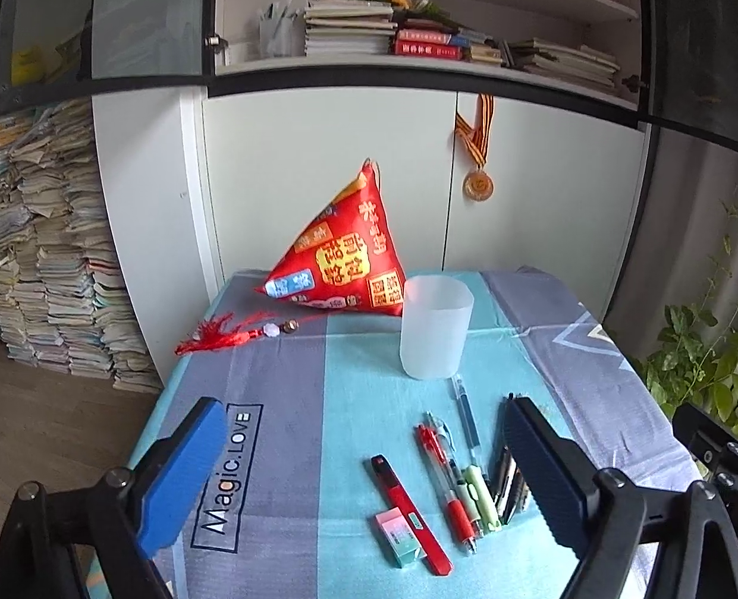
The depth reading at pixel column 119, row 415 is 905 mm.
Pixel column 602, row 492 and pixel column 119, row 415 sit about 1226 mm from each other.
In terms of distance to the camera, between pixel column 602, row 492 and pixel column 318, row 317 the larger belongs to pixel column 318, row 317.
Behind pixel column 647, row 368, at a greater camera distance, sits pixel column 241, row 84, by 102 mm.
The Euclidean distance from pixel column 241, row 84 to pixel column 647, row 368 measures 957 mm.
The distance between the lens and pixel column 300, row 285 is 431 mm.
